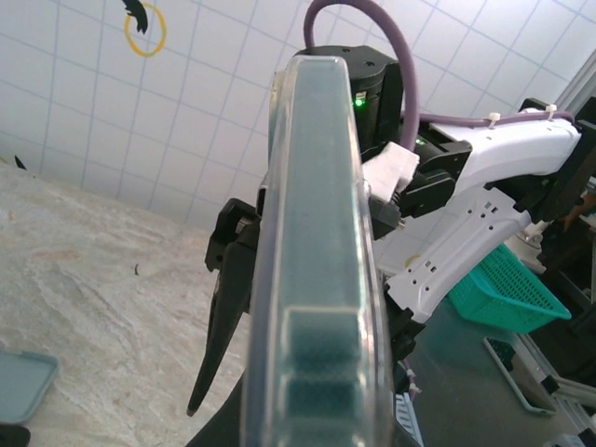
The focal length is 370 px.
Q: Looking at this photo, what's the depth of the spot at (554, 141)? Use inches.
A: 14.5 in
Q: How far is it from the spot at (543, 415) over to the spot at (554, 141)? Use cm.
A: 55.8 cm
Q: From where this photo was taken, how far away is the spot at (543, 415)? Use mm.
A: 663 mm
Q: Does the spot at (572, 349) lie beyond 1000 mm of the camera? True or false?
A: True
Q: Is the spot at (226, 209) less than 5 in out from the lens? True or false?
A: False
